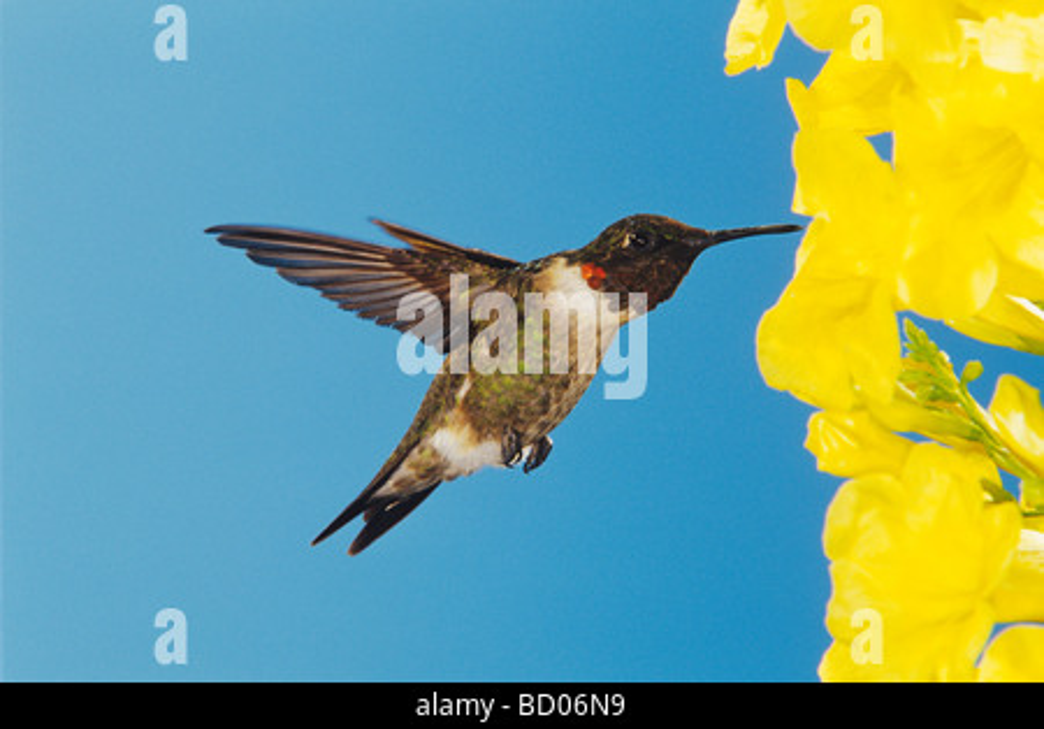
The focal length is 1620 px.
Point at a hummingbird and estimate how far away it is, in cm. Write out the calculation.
Location: (481, 395)
Edges: (314, 539), (801, 228)
Span in the image = √((801 − 314)² + (539 − 228)²) = 578 px
Physical span ≈ 8.6 cm
Distance = focal length × physical span ÷ span in the image = 1620 × 8.6 ÷ 578 = 24.1 cm
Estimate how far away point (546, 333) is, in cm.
23.3
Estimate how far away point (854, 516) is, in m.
0.135
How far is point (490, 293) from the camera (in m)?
0.242
